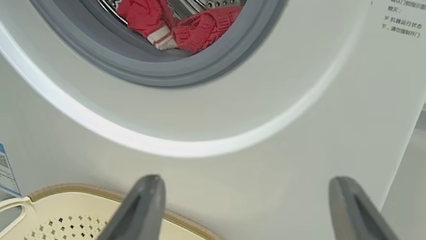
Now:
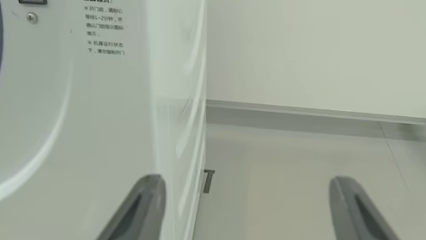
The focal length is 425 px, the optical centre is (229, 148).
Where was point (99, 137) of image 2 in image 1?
[353, 115]
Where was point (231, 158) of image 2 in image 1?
[407, 162]
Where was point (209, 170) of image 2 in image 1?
hidden
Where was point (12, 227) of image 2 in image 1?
[229, 179]
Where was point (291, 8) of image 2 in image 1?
out of view
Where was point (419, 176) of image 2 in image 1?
out of view
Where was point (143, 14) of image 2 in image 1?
out of view
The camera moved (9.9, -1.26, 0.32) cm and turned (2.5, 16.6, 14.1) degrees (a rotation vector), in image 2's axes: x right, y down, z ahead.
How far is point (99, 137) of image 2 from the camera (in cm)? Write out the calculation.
Same point in image 1: (353, 115)
Lens distortion: small
Corrected for the turn = (353, 115) rotated by (-2.5, -16.6, -14.1) degrees = (219, 121)
Parallax in x = 219 - 99 = 120 px
Pixels from centre = 219 - 229 = -10 px
Depth = (focal length * move right - pixels from centre * move ahead) / parallax = (425 * 9.9 - (-10) * 0.32) / 120 = (4207.5 - (-3.2)) / 120 = 4210.7 / 120 = 35.1 cm
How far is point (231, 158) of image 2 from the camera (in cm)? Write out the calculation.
Same point in image 1: (407, 162)
Lens distortion: small
Corrected for the turn = (407, 162) rotated by (-2.5, -16.6, -14.1) degrees = (276, 153)
Parallax in x = 276 - 231 = 45 px
Pixels from centre = 276 - 229 = 47 px
Depth = (focal length * move right - pixels from centre * move ahead) / parallax = (425 * 9.9 - 47 * 0.32) / 45 = (4207.5 - 15.04) / 45 = 4192.46 / 45 = 93.2 cm
